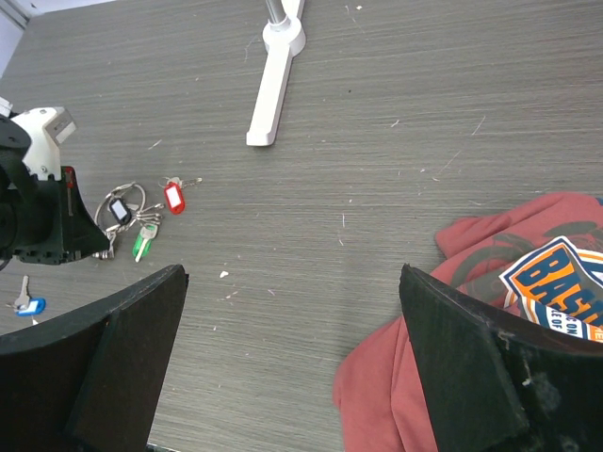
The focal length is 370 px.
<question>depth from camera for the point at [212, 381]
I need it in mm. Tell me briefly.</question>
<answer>It's 397 millimeters away.</answer>
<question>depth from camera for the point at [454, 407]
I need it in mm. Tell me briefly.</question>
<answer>It's 99 millimeters away.</answer>
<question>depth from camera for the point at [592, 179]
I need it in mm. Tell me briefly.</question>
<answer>It's 362 millimeters away.</answer>
